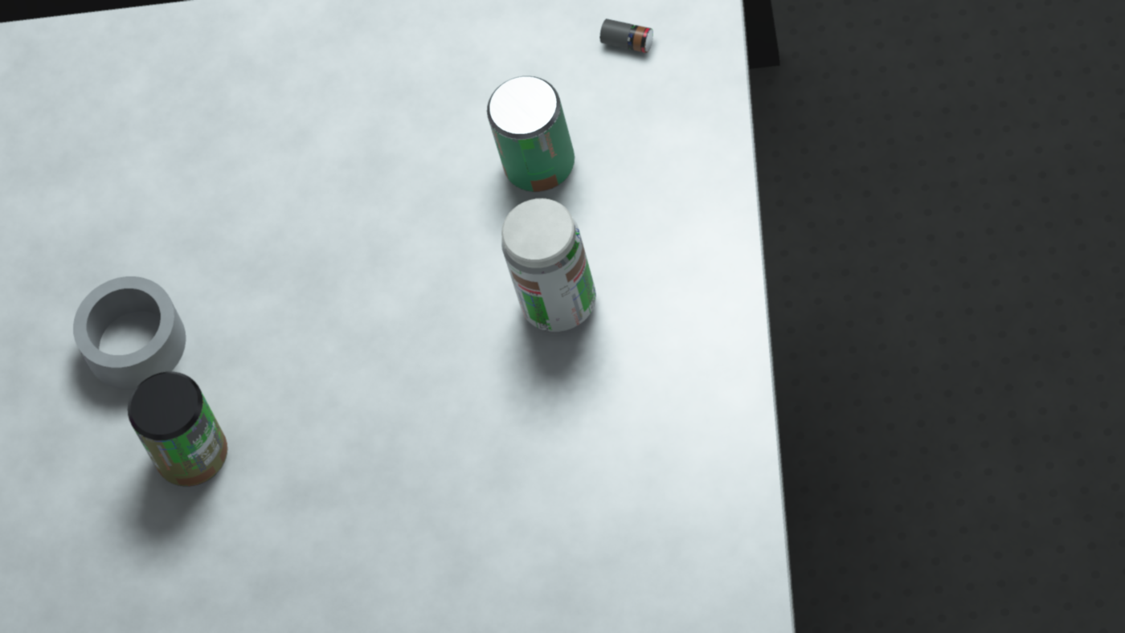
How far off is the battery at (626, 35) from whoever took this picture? about 3.29 meters
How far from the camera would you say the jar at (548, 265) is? about 3.05 meters
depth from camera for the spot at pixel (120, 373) about 3.17 meters
